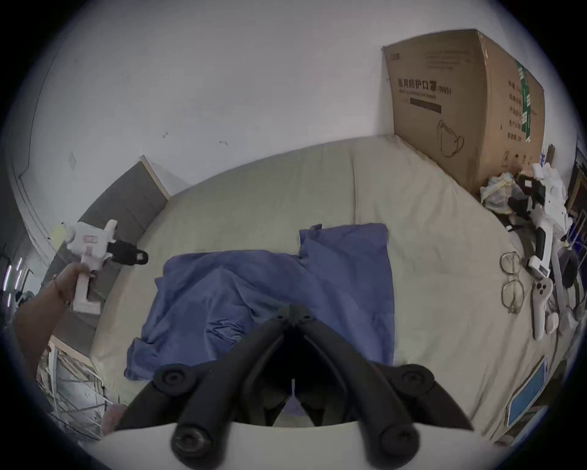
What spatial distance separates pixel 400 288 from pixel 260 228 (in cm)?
35.0

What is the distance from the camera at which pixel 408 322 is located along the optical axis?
0.669ft

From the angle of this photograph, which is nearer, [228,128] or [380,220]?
[380,220]

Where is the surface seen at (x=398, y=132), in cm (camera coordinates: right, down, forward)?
(54.1, -53.2, 68.4)

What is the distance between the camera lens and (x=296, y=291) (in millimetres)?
257

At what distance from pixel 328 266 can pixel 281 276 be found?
80 millimetres

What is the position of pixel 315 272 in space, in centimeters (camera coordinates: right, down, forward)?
(3.7, 6.1, 27.9)

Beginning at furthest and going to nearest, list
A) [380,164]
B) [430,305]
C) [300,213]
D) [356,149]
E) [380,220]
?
[356,149] > [380,164] > [300,213] > [380,220] > [430,305]

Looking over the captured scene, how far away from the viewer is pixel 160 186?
3.126 feet

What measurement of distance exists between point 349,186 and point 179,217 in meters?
0.73

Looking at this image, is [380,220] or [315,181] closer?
[380,220]

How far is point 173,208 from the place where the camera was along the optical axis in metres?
0.82

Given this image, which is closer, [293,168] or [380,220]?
[380,220]

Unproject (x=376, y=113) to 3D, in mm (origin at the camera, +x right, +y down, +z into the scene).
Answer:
(425, -621, 678)

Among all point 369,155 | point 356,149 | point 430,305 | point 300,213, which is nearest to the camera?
point 430,305

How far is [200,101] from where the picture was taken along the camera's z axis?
24.84 inches

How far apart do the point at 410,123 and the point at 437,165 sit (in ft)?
0.89

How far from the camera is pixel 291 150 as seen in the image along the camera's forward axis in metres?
0.84

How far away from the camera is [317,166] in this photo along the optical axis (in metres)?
0.62

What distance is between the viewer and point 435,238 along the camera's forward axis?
28.0cm

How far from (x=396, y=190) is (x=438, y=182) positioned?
0.16 meters

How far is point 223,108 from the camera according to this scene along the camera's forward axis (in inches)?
26.60

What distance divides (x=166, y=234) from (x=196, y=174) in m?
0.51
